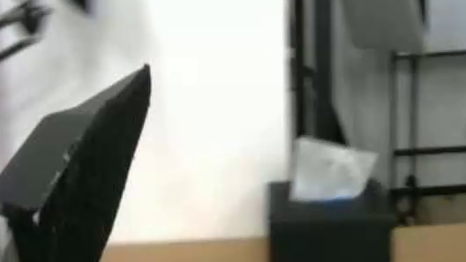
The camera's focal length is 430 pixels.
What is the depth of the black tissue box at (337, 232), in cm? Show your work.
Physical size ~ 19.2 cm
Opposite edges: (269, 235), (391, 231)
Apparent size = sqrt((391 - 269)**2 + (235 - 231)**2) = 122 px
Distance = focal length * physical size / apparent size = 430 * 19.2 / 122 = 67.7 cm
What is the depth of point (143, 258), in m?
0.777
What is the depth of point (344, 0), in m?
2.170
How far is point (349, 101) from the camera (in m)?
3.108
